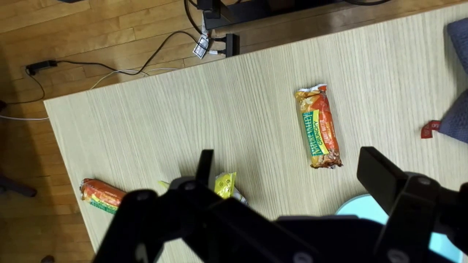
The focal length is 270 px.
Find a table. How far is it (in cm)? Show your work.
Location: (175, 121)
Edge pixels: (72, 185), (453, 97)
Size in the image = sqrt((453 - 72)**2 + (185 - 97)**2) = 391 px
Physical size ~ 65.5 cm
Distance from the camera = focal length * physical size / size in the image = 270 * 65.5 / 391 = 45.2 cm
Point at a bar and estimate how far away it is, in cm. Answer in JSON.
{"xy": [319, 128], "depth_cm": 37.9}
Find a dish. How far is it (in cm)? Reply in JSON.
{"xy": [362, 209], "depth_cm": 41.5}
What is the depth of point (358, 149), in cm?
40.3
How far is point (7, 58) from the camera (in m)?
1.332
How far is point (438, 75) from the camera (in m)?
0.361
